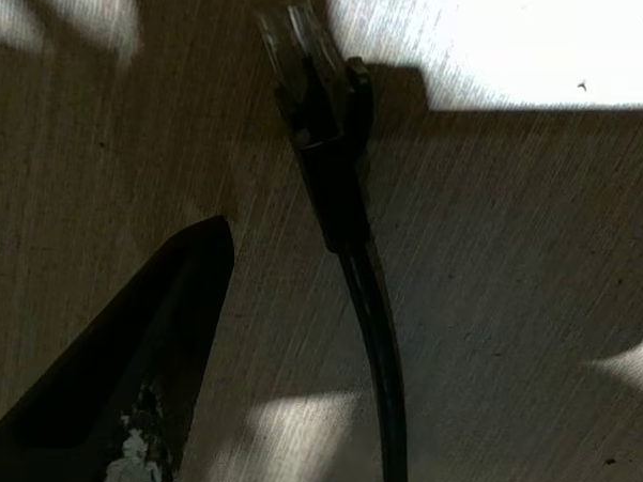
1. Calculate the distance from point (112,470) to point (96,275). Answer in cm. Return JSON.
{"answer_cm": 8.4}
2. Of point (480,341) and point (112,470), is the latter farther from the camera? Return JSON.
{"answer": false}
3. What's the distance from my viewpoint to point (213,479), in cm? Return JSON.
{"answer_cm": 18.0}
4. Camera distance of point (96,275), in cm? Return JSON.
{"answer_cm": 15.7}
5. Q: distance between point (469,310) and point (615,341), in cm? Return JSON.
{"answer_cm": 3.3}
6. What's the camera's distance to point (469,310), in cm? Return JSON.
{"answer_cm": 14.7}
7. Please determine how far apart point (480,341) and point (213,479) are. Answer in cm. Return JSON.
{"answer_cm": 7.9}
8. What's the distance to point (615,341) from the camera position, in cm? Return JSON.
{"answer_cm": 14.4}
